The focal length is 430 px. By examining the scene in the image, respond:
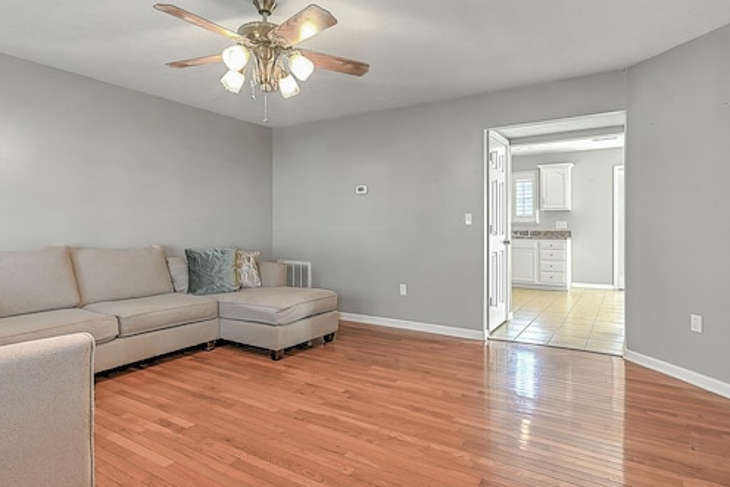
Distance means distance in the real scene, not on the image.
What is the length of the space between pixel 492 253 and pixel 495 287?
15.1 inches

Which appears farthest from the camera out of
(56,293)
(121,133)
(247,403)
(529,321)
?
(529,321)

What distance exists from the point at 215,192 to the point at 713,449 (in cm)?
480

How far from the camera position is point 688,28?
2.77 m

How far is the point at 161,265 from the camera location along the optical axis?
13.7ft

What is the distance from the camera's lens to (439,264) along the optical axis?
4.56 m

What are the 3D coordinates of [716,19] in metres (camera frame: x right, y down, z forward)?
(2.23, -1.42, 2.65)

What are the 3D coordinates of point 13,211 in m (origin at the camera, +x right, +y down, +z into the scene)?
(-2.77, -0.26, 3.45)

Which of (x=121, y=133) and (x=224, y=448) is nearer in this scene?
(x=224, y=448)

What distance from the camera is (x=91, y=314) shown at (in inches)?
128

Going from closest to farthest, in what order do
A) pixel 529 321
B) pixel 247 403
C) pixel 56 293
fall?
pixel 247 403
pixel 56 293
pixel 529 321

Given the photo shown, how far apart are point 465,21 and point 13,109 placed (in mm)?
3501

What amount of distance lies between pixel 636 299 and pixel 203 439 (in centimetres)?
335

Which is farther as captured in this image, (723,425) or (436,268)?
(436,268)

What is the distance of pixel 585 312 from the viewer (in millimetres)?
5500

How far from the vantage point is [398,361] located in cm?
366

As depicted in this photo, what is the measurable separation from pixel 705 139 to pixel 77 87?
498cm

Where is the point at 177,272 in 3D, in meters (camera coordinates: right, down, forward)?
(-1.84, 0.28, 4.28)

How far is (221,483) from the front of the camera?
1947 mm

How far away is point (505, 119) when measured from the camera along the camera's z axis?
412cm

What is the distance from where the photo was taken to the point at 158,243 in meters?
4.47

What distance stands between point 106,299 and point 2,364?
2.59m
